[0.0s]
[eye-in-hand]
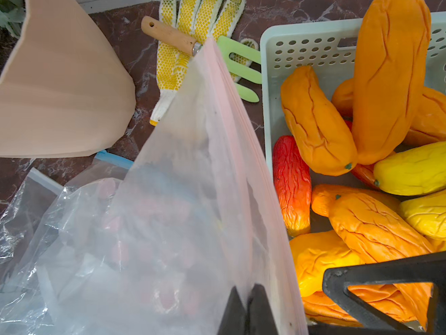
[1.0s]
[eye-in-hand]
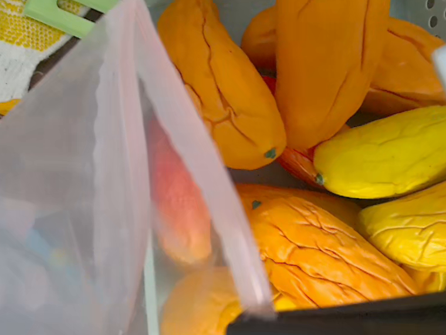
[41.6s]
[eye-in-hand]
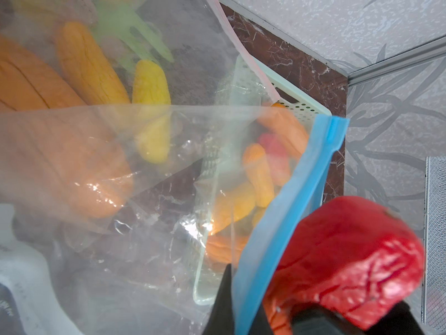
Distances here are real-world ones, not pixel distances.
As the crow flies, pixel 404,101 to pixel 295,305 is 69.2cm.
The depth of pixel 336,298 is 7.1cm.
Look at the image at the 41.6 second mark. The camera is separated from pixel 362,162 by 58.9cm.
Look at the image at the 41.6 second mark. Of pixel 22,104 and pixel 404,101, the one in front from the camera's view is pixel 22,104.
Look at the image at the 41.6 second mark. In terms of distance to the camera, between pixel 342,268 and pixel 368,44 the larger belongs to pixel 368,44.
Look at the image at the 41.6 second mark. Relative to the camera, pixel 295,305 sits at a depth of 7.7cm.
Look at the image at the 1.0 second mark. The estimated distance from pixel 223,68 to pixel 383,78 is 12.8cm.
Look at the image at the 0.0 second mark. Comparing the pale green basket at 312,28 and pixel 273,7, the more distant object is pixel 273,7.
